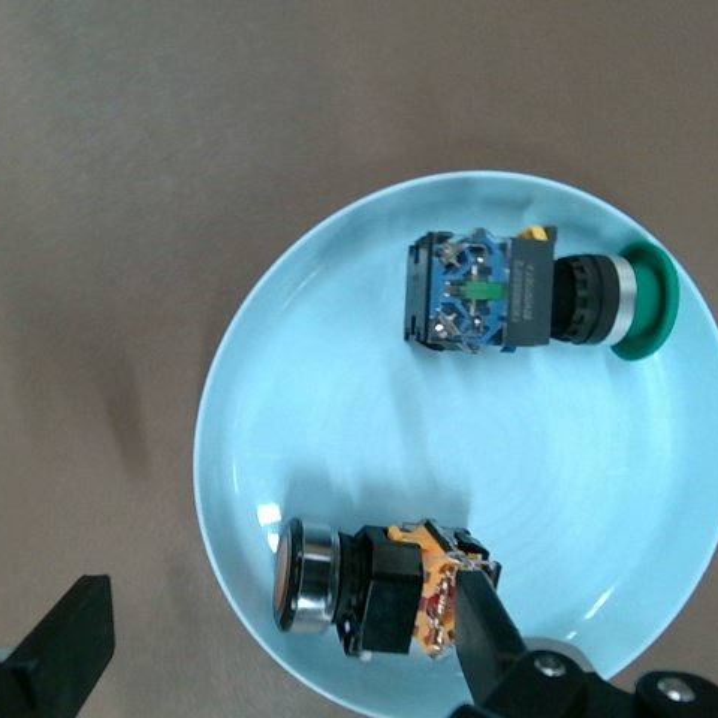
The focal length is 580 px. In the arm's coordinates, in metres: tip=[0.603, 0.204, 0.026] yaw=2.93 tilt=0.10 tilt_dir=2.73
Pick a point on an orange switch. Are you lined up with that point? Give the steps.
Orange switch: pixel (368, 591)
Where the gripper would land: (285, 566)
Error right in the image ≈ 0.024 m
Error up in the image ≈ -0.008 m
Image right, in the arm's axes = (cos(yaw), sin(yaw)) = (cos(2.93), sin(2.93)) = (-0.978, 0.210)
Image up, in the arm's axes = (-sin(yaw), cos(yaw)) = (-0.210, -0.978)
Move = error right × image right + error up × image up = 0.024 × (-0.978, 0.210) + (-0.008) × (-0.210, -0.978) = (-0.022, 0.013) m
New position = tip + move = (0.603, 0.204) + (-0.022, 0.013) = (0.581, 0.217) m
Length of the move = √((-0.022)² + 0.013²) = 0.026 m
Lined up (within 0.02 m)? 0.026 ≥ 0.02, so no
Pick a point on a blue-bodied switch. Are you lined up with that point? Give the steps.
Blue-bodied switch: pixel (522, 292)
Where the gripper would land: (285, 566)
Error right in the image ≈ 0.071 m
Error up in the image ≈ 0.081 m
Image right, in the arm's axes = (cos(yaw), sin(yaw)) = (cos(2.93), sin(2.93)) = (-0.978, 0.210)
Image up, in the arm's axes = (-sin(yaw), cos(yaw)) = (-0.210, -0.978)
Move = error right × image right + error up × image up = 0.071 × (-0.978, 0.210) + 0.081 × (-0.210, -0.978) = (-0.086, -0.064) m
New position = tip + move = (0.603, 0.204) + (-0.086, -0.064) = (0.517, 0.140) m
Length of the move = √((-0.086)² + (-0.064)²) = 0.107 m
Lined up (within 0.02 m)? 0.107 ≥ 0.02, so no
